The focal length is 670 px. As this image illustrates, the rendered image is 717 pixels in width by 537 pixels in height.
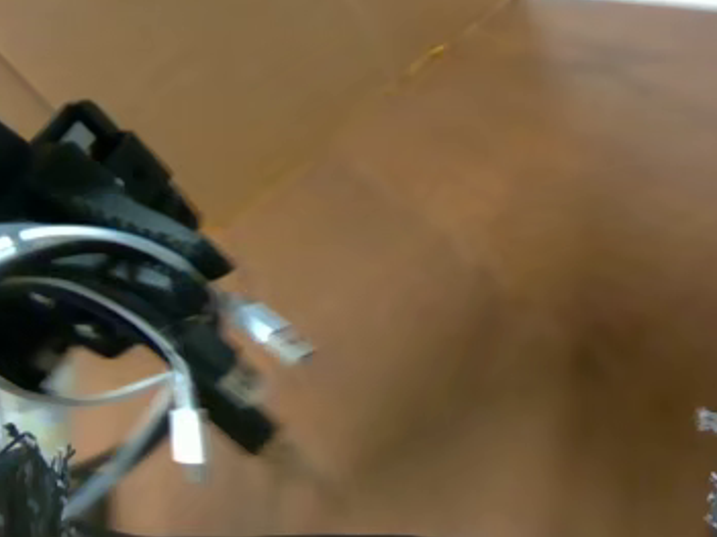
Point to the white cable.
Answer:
(33,317)

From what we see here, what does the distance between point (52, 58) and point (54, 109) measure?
0.200 feet

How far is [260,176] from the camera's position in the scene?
933 mm

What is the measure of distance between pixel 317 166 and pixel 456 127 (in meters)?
0.214

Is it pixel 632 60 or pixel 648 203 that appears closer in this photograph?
pixel 648 203

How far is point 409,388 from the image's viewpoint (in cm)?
49.2

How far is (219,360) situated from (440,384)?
292mm

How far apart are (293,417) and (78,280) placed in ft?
1.198

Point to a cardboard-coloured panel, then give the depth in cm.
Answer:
(197, 23), 82.6 cm

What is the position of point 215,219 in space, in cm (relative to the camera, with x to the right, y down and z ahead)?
(-20.0, -6.9, 93.6)

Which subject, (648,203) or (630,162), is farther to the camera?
(630,162)

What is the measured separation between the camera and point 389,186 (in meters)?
0.729

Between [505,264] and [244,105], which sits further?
[244,105]

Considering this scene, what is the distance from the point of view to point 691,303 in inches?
16.00

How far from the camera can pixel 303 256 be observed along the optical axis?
725 millimetres

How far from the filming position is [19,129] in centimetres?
81.4

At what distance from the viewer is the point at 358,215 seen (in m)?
0.721

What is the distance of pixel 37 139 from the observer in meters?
0.241

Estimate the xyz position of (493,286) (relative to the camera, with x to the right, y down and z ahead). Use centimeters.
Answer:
(10.6, 1.4, 51.9)
